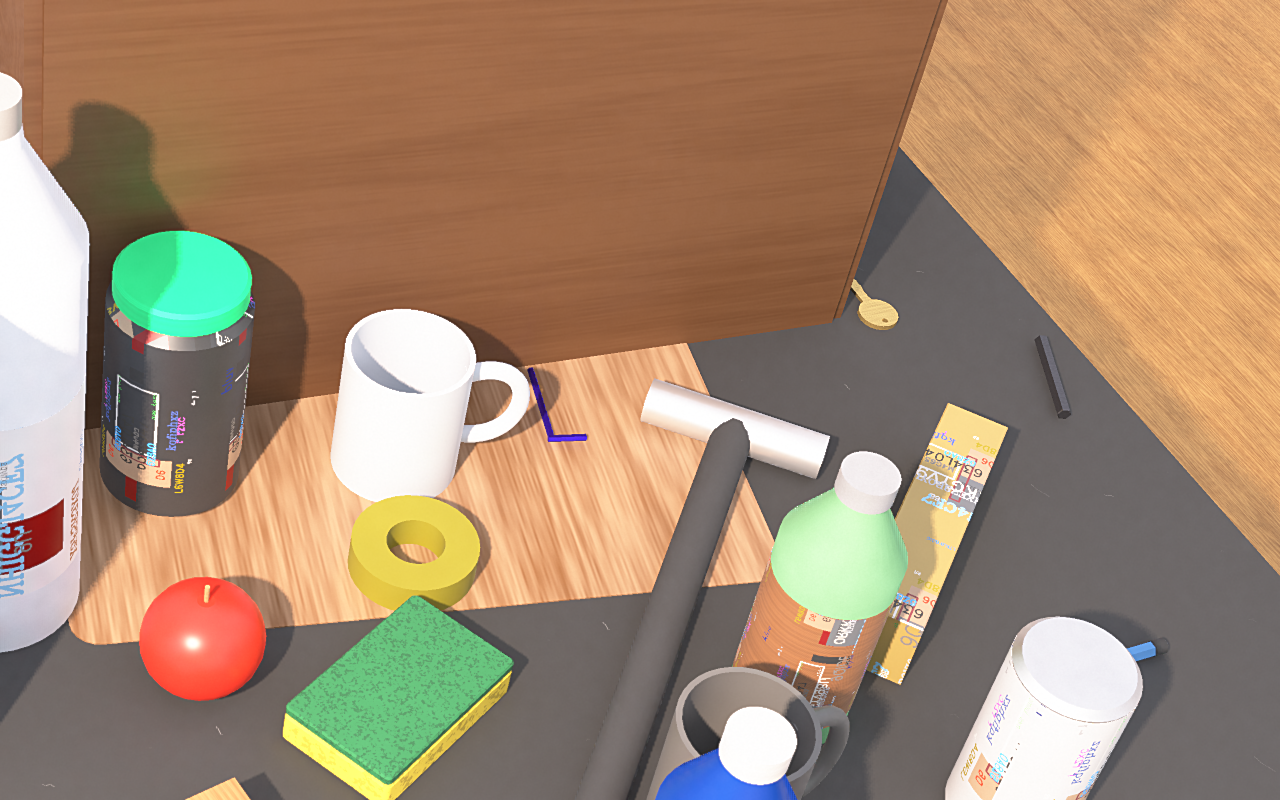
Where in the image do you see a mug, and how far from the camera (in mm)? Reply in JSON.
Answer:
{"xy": [408, 426], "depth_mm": 1161}

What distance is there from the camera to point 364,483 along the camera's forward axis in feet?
3.918

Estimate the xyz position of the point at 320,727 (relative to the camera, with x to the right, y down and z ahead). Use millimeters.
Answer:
(-156, 160, 1050)

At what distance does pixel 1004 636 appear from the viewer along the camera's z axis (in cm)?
122.0

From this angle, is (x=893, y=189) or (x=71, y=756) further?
(x=893, y=189)

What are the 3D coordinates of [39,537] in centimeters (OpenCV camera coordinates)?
(-28.8, 6.6, 103.4)

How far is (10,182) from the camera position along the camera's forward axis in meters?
0.911

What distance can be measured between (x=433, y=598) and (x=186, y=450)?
0.151m

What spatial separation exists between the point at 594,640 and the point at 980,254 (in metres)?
0.475

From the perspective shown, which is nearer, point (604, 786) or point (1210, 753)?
point (604, 786)

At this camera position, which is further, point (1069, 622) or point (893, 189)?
point (893, 189)

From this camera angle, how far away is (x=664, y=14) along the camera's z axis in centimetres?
115.7

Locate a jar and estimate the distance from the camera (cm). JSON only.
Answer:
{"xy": [175, 373], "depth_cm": 108.5}

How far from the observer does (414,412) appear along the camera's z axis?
115.4cm

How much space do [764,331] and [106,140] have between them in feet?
1.540

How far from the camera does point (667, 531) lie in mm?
1228

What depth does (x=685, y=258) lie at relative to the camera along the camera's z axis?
1.298 meters

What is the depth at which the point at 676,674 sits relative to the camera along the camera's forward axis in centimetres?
115.2

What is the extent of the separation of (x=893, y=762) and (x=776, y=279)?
34.2 cm
